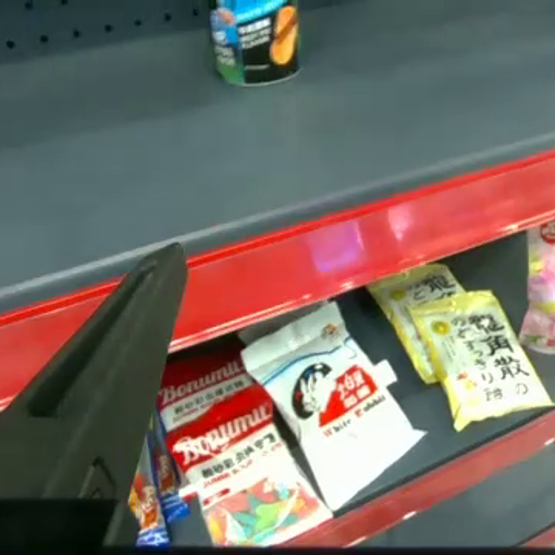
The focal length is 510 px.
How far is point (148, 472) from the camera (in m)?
0.560
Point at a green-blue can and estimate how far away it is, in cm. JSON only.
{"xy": [256, 37], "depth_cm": 33.7}
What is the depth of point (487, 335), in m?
0.687
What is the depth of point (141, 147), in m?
0.309
